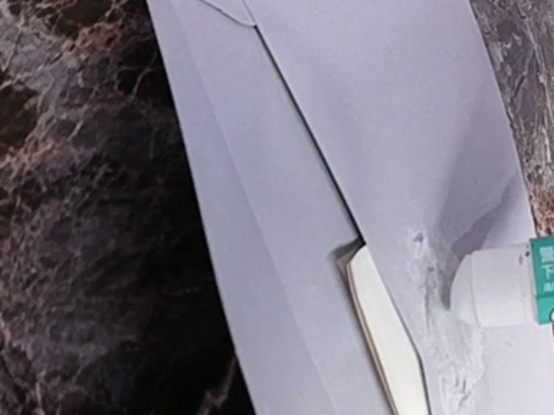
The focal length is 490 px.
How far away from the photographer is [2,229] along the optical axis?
7.7 centimetres

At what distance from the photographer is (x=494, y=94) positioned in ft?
0.543

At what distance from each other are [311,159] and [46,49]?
0.206 ft

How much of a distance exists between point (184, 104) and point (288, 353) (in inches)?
2.29

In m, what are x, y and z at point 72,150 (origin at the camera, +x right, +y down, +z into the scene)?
(-0.037, -0.011, 0.086)

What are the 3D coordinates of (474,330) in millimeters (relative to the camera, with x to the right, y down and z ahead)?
(64, 39, 148)

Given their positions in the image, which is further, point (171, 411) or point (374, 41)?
point (374, 41)

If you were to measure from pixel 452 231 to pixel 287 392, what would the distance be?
7.3cm

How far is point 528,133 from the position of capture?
0.592ft

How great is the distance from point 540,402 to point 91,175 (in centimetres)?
19.5

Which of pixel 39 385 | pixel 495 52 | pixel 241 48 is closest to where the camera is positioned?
pixel 39 385

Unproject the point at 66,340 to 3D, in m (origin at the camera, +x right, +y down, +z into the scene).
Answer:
(-0.038, 0.023, 0.082)

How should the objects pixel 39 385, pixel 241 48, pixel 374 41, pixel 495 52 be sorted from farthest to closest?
pixel 495 52, pixel 374 41, pixel 241 48, pixel 39 385

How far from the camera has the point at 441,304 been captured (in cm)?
13.8

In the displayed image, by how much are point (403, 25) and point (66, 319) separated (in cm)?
12.0

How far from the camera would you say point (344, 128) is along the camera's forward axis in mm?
121

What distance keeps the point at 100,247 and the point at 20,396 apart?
31 millimetres

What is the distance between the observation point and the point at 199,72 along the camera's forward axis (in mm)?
100

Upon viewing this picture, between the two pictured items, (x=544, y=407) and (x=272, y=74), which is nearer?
(x=272, y=74)

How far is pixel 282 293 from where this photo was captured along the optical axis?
107 mm

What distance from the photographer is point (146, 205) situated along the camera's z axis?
93 mm

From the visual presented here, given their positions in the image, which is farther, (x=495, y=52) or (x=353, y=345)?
(x=495, y=52)

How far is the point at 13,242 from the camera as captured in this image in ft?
0.257
